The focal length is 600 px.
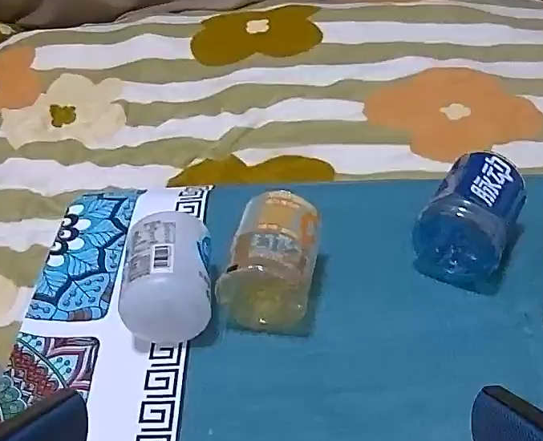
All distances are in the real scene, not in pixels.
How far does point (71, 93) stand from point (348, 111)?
0.533 meters

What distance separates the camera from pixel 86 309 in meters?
0.423

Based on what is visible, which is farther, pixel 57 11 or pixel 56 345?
pixel 57 11

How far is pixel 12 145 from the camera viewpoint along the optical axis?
3.162ft

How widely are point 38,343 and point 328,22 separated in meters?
0.936

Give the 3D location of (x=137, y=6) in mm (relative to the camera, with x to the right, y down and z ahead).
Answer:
(-335, -539, 1415)

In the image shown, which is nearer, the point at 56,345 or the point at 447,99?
the point at 56,345

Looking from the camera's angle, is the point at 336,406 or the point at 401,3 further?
the point at 401,3

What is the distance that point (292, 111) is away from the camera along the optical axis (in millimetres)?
950

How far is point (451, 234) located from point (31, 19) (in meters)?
1.469

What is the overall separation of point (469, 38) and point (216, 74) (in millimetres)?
502

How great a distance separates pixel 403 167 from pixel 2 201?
0.603 meters

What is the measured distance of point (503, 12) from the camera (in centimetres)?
122.2

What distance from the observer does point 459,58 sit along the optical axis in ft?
3.439

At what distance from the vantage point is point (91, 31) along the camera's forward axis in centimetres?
124.2

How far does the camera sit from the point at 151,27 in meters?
1.219

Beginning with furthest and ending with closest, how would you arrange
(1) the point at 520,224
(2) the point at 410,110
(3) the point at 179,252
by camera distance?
(2) the point at 410,110 → (1) the point at 520,224 → (3) the point at 179,252

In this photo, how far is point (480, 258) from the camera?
1.281ft

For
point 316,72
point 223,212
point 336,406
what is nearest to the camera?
point 336,406

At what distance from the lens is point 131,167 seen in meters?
0.892

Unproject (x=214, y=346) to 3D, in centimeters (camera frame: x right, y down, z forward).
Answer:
(-3.8, 8.3, 38.9)

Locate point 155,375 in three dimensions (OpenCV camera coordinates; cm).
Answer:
(-7.6, 10.0, 37.5)

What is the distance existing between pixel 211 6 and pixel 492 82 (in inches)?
26.03
